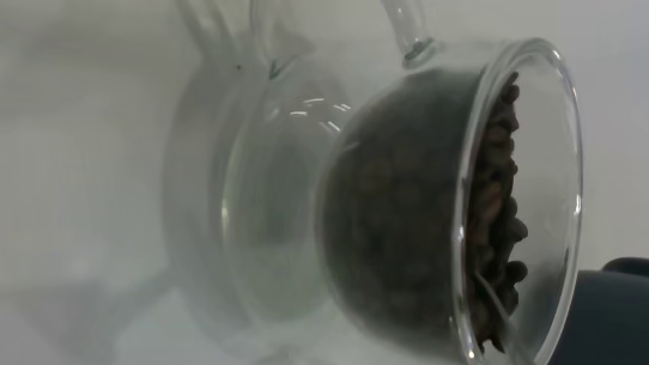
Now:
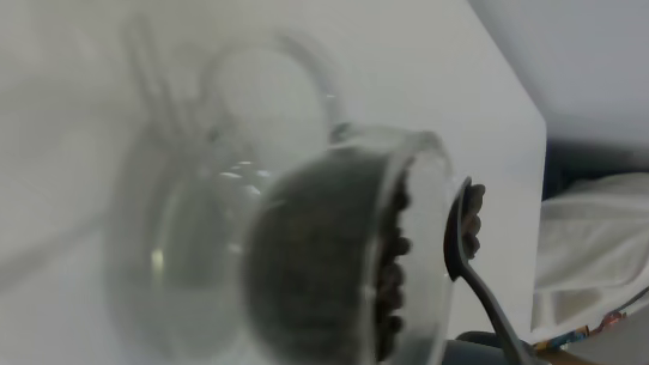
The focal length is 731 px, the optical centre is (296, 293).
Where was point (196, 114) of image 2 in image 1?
[258, 47]
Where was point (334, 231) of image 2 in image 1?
[418, 175]
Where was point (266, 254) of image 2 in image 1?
[341, 206]
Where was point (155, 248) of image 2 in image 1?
[221, 206]
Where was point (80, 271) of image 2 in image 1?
[138, 241]
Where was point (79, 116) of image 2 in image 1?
[117, 67]
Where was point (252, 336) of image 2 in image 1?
[334, 300]
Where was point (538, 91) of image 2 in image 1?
out of view
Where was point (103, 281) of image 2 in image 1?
[166, 250]
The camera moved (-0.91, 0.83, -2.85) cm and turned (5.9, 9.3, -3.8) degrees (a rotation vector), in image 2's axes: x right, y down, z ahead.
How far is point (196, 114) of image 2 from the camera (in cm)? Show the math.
Same point in image 1: (258, 47)
Lens distortion: small
Without the rotation = (258, 47) rotated by (-5.9, -9.3, 3.8) degrees = (154, 119)
Disparity in x = 154 - 196 = -42 px
Pixels from centre = 154 - 296 = -142 px
Depth = (focal length × move right - pixels from centre × move ahead) / disparity = (731 × (-0.91) - (-142) × (-2.85)) / (-42) = (-665.21 - 404.7) / (-42) = -1069.91 / (-42) = 25.5 cm
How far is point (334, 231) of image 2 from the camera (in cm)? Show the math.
Same point in image 1: (418, 175)
Lens distortion: small
Without the rotation = (418, 175) rotated by (-5.9, -9.3, 3.8) degrees = (302, 257)
Disparity in x = 302 - 334 = -32 px
Pixels from centre = 302 - 296 = 6 px
Depth = (focal length × move right - pixels from centre × move ahead) / disparity = (731 × (-0.91) - 6 × (-2.85)) / (-32) = (-665.21 - (-17.1)) / (-32) = -648.11 / (-32) = 20.3 cm
